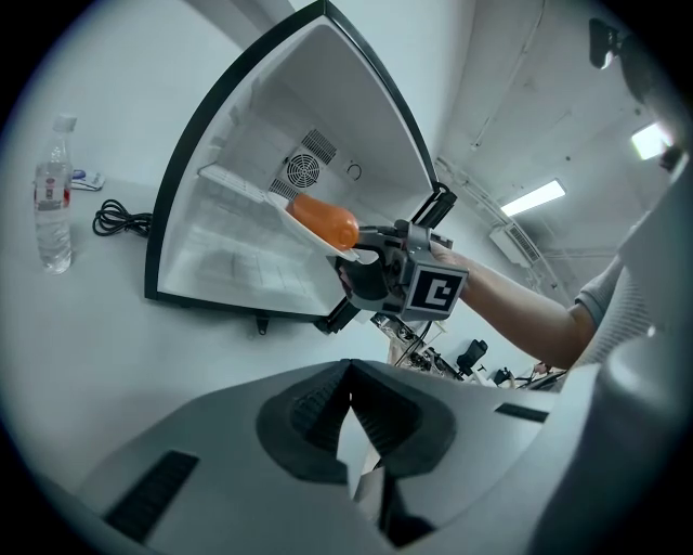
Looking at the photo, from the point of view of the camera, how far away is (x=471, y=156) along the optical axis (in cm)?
183.8

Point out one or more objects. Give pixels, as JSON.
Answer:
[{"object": "plate", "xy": [301, 229]}]

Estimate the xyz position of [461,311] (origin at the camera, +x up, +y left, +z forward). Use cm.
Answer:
(-70.4, -249.6, 309.8)

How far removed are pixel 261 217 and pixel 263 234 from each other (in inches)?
1.98

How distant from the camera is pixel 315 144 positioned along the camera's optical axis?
0.323 metres

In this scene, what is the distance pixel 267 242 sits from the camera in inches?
16.79

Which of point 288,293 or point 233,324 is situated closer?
point 233,324

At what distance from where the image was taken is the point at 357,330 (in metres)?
0.584

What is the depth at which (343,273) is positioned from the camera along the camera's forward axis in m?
0.206

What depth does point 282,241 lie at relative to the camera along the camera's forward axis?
0.448m

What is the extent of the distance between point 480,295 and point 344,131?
0.424 metres

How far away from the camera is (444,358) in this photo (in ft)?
10.427

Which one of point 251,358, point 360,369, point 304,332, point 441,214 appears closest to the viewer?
point 360,369

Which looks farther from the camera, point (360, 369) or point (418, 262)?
point (418, 262)

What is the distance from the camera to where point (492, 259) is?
2903mm

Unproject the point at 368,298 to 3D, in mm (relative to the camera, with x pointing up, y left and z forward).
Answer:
(-22, -25, 185)

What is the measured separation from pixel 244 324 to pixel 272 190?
314 millimetres

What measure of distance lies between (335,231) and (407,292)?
0.315 feet
